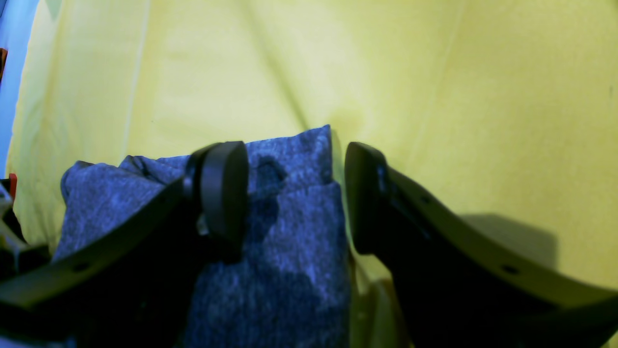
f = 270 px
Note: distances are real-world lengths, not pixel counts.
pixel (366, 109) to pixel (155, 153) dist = 17.9 cm
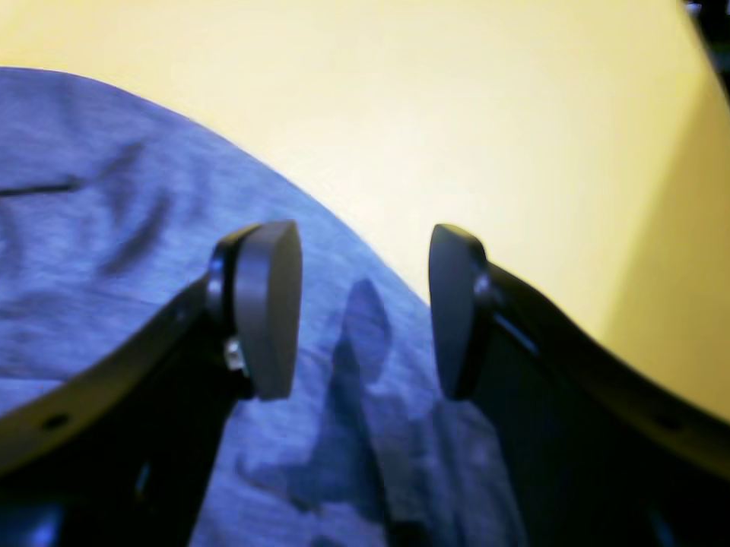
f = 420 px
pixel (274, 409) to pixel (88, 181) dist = 15.4 cm
